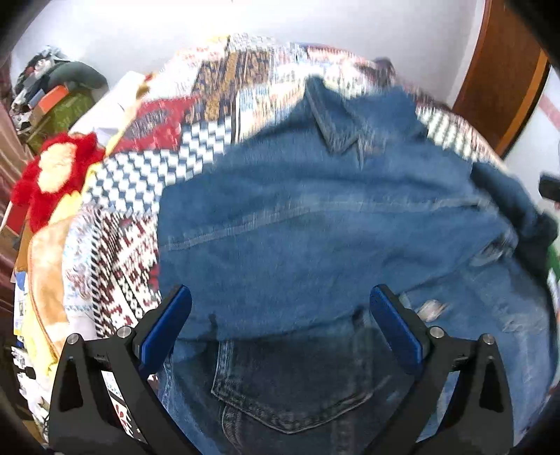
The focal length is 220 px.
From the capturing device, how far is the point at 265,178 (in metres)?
0.229

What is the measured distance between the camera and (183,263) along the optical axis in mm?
201

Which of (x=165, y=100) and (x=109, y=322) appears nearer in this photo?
(x=109, y=322)

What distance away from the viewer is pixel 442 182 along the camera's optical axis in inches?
8.99

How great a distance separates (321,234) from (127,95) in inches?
33.48

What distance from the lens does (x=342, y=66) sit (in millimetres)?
365

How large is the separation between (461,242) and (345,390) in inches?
7.22

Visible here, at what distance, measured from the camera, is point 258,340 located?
0.147m

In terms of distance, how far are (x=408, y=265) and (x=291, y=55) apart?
590mm

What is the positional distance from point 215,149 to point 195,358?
0.268 m

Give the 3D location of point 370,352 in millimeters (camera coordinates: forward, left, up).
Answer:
(117, -60, -86)

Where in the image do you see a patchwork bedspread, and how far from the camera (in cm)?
(147,174), 26.8 cm

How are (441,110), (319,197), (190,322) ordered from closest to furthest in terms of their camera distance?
(190,322), (319,197), (441,110)

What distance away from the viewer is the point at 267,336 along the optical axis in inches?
5.80

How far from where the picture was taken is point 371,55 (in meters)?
1.118

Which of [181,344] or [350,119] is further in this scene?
[350,119]

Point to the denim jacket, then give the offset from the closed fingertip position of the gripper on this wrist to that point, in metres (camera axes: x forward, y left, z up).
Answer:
(315, 224), offset (0.062, -0.032, 0.036)

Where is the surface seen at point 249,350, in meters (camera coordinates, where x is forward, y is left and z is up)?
(0.143, 0.024, -0.095)

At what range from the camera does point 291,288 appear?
0.159m
